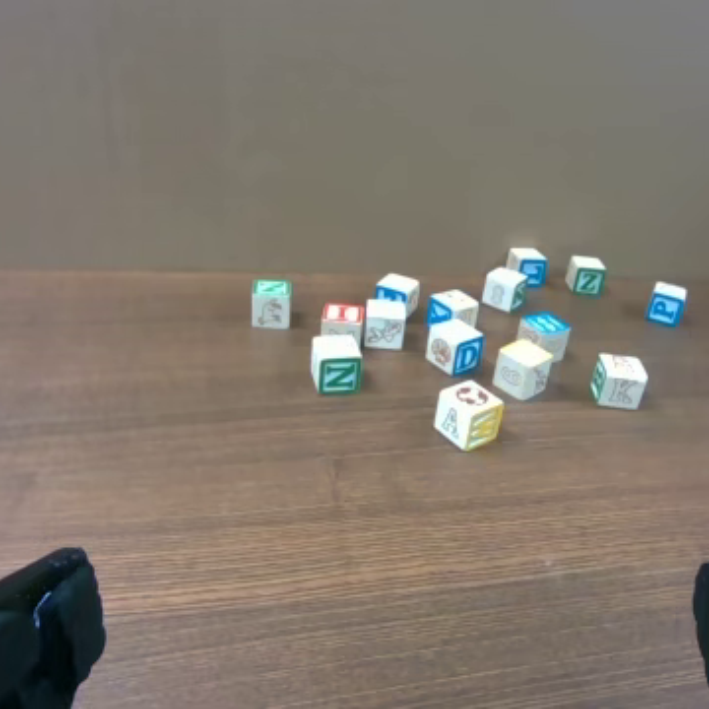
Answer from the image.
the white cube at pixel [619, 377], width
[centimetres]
I'd estimate 3.6 centimetres.
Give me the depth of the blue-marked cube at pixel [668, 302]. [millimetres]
Its depth is about 604 millimetres.
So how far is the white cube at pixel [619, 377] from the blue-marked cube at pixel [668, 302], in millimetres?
~187 millimetres
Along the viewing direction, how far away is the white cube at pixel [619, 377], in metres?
Roughly 0.457 metres.
